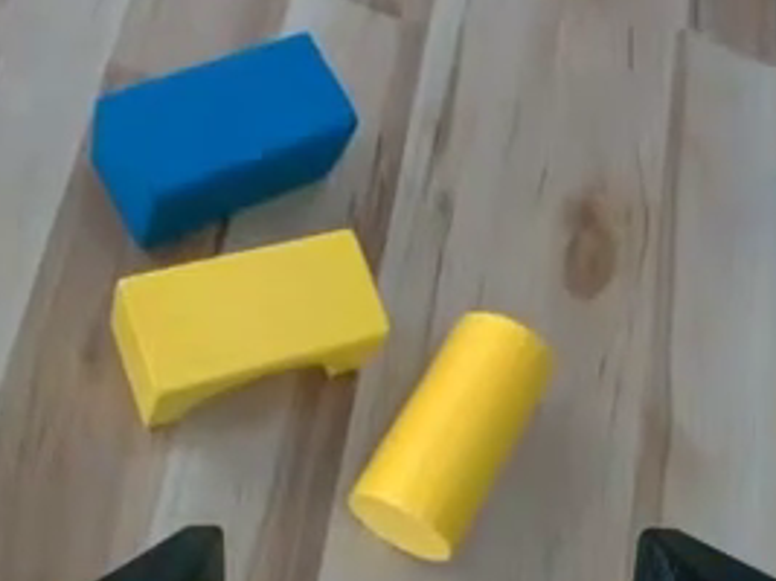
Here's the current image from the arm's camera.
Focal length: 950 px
Would pulling the blue block near (225, 129) toward the yellow cylinder near (449, 434) mean dragging it to the left in the image?

No.

A curtain drawn sideways across the camera's view hides the yellow cylinder near (449, 434) sooner than the blue block near (225, 129). Was it drawn from the left or right?

Right.

If the yellow bar were pushed a little toward the right edge of the frame, would it get farther from the centre?

No.

